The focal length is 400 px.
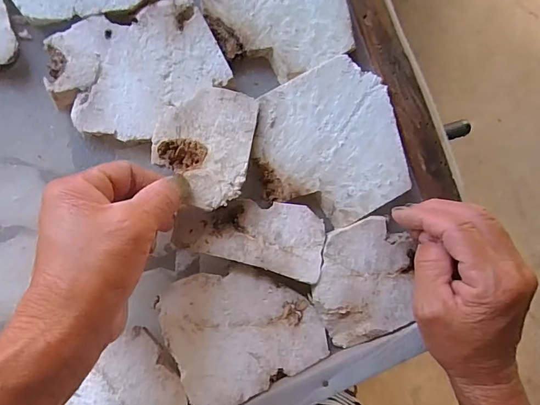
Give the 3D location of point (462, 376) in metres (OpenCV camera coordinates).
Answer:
(0.122, 0.110, 0.252)

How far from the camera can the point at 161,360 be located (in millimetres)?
273

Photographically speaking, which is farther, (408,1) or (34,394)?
(408,1)

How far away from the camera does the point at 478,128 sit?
49.10 inches

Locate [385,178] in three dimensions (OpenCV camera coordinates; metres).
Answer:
(0.084, -0.017, 0.291)

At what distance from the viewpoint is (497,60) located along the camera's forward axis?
128.2 cm

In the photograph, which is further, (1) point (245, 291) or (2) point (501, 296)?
(1) point (245, 291)

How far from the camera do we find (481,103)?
125.8 centimetres

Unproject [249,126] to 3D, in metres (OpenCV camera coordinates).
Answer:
(-0.014, -0.053, 0.278)

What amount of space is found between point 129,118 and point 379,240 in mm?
198

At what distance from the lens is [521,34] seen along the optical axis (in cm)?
130.8

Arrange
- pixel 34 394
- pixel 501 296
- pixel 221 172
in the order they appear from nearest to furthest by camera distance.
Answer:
pixel 34 394 → pixel 501 296 → pixel 221 172

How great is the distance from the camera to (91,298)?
0.19 meters

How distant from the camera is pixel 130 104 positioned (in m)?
0.28

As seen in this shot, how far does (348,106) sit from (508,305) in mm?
162

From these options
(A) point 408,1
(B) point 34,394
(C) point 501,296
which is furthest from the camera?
(A) point 408,1

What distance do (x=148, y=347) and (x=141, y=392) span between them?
29mm

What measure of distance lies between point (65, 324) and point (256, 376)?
0.457 feet

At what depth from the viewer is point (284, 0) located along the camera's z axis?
0.28 m

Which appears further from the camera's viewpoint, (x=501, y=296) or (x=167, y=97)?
(x=167, y=97)

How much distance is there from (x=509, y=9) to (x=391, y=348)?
140.9cm

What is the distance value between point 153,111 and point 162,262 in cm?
12.2

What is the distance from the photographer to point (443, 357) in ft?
0.83
